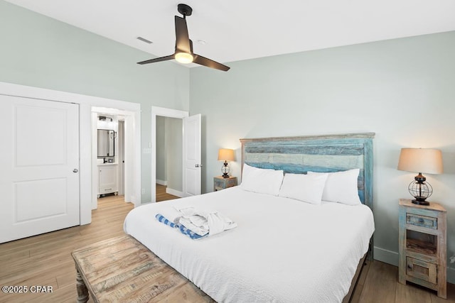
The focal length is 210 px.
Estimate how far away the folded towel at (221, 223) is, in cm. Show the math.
Edge pixels: (207, 224), (236, 224)
Physical span ≈ 23.4 cm
Span in pixels = 236 − 207 = 29 px
Depth = focal length × physical span / span in pixels = 210 × 23.4 / 29 = 169.4 cm
